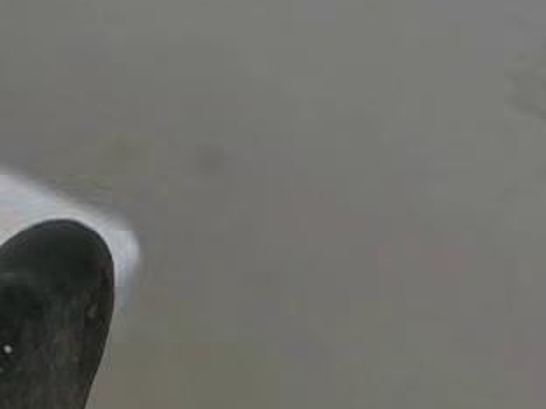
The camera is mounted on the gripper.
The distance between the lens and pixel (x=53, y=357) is 0.08 m.
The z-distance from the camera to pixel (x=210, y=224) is 0.56 m.
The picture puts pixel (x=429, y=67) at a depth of 0.47 m.
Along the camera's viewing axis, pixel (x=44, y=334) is 0.08 m out.
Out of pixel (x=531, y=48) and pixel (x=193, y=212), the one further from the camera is pixel (x=193, y=212).
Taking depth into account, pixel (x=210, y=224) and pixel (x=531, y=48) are 0.27 m apart.
